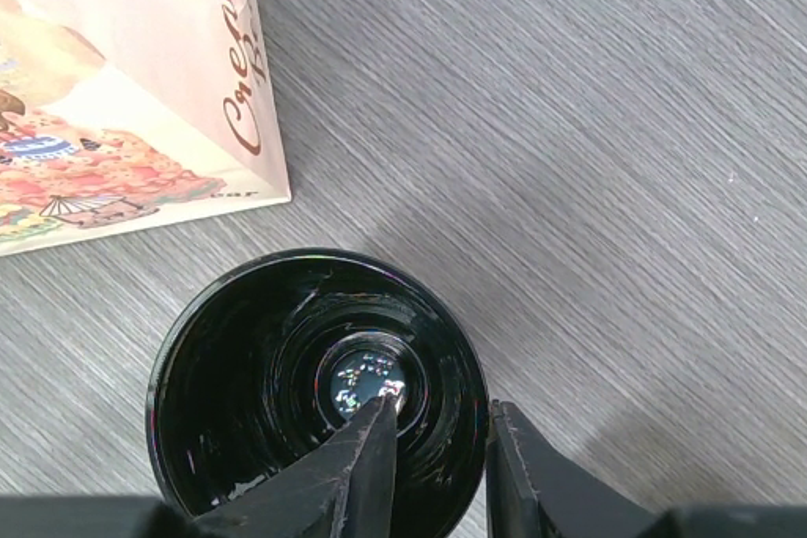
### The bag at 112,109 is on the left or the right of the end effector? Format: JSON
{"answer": "left"}

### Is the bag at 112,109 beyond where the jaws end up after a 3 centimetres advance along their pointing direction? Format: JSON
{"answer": true}

